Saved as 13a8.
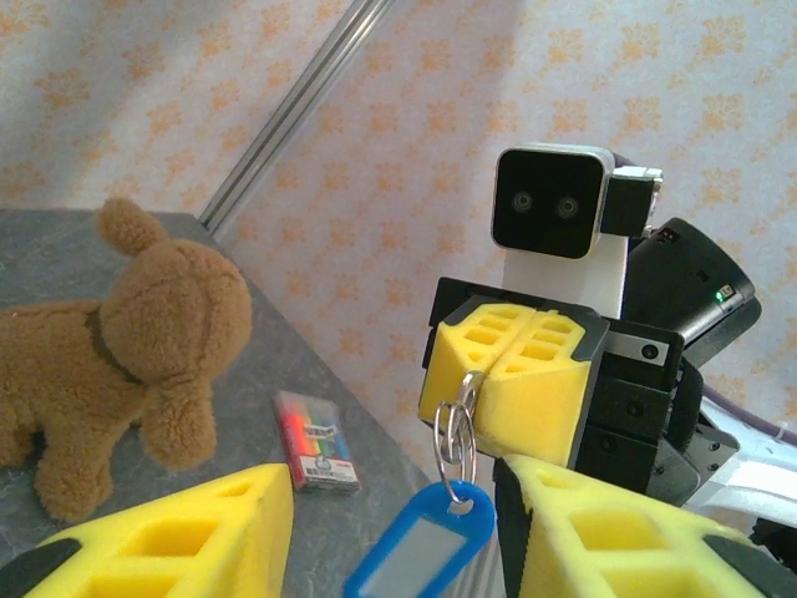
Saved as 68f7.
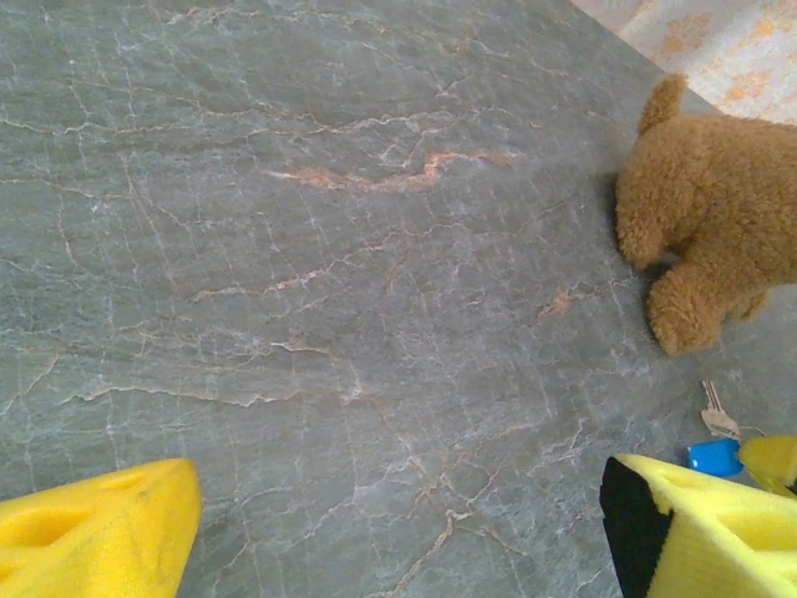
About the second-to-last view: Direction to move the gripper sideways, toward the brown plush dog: left.
